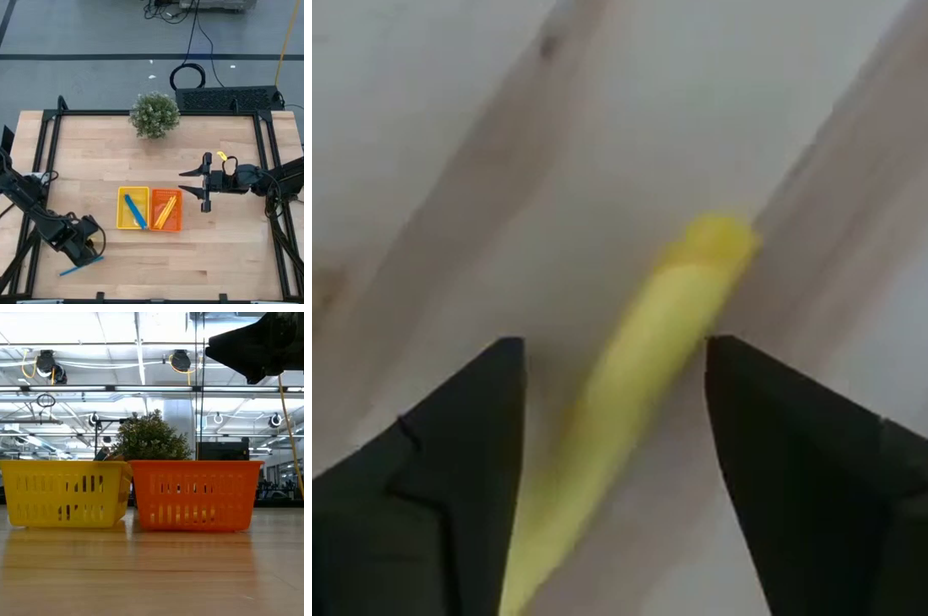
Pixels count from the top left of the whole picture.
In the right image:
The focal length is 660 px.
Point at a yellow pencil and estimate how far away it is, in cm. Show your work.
Pixel: (642, 372)
Edge pixels: (580, 390), (644, 430)
Span in the image = √((644 - 580)² + (430 - 390)²) = 75 px
Physical span ≈ 1.3 cm
Depth = focal length × physical span / span in the image = 660 × 1.3 / 75 = 11.4 cm
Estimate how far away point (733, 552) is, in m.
0.13
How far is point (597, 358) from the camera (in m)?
0.12
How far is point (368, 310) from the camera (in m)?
0.12
